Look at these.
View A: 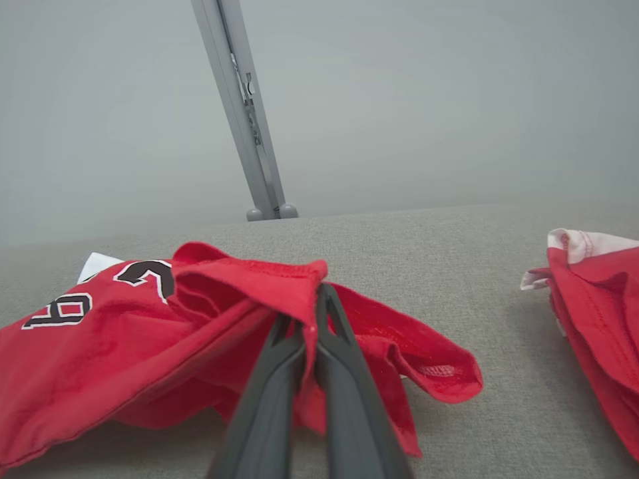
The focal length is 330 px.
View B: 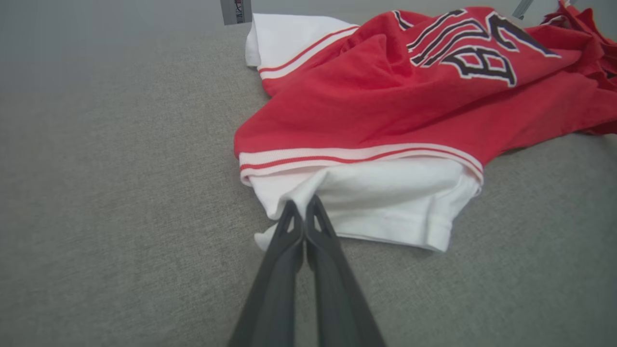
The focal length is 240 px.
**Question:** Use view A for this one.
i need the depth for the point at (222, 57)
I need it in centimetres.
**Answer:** The point at (222, 57) lies at roughly 58.5 centimetres from the camera.

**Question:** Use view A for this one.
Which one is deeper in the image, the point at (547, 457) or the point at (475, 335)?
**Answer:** Of the point at (475, 335) and the point at (547, 457), the one sitting further away is the point at (475, 335).

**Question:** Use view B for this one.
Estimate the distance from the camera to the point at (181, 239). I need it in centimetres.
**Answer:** The range from the camera to the point at (181, 239) is 13.8 centimetres.

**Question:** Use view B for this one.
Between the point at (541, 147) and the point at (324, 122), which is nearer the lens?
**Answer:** The point at (324, 122) and the point at (541, 147) differ in depth, and the closer of them is the point at (324, 122).

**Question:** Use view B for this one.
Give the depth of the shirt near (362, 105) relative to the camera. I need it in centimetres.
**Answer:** The estimated depth of the shirt near (362, 105) from the camera is 14.8 centimetres.

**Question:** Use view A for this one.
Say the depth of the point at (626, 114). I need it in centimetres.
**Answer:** Relative to the camera, the point at (626, 114) sits at a depth of 54.8 centimetres.

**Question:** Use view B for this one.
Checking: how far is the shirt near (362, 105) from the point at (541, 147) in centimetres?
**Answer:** The real-world distance between the shirt near (362, 105) and the point at (541, 147) is approximately 19.7 centimetres.

